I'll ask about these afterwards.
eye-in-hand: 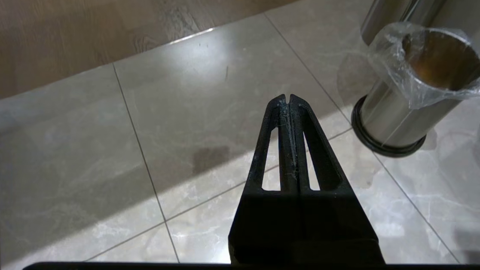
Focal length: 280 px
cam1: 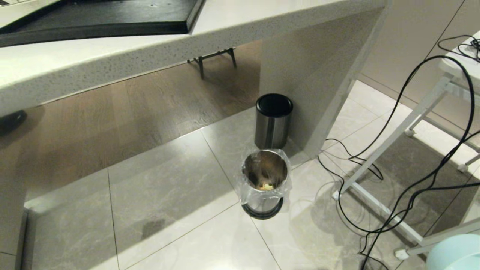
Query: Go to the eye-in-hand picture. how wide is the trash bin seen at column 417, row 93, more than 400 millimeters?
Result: Nope
